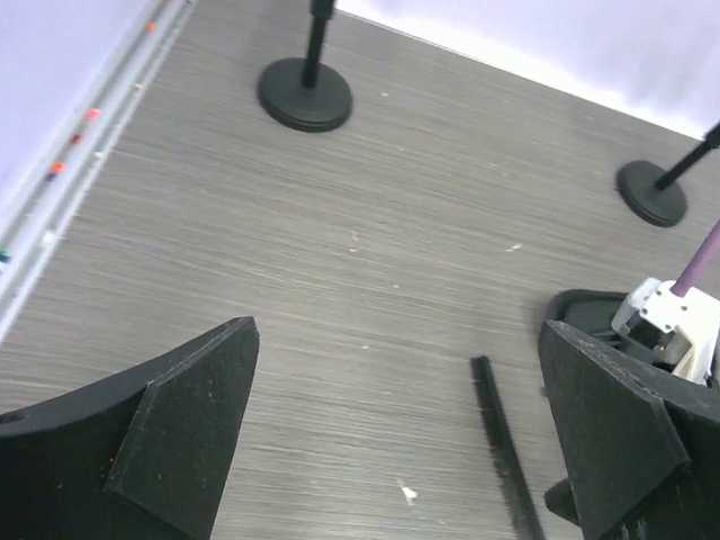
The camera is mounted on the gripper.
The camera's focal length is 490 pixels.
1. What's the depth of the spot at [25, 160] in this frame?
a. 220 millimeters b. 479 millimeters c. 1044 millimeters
b.
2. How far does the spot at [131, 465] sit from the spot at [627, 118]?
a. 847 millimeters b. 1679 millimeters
a.
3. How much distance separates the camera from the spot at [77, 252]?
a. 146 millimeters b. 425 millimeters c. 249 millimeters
b.
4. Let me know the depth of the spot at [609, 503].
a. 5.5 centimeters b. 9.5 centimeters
b.
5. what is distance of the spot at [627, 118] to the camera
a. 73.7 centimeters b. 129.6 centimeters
a.
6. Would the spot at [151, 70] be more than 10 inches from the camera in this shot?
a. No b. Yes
b.
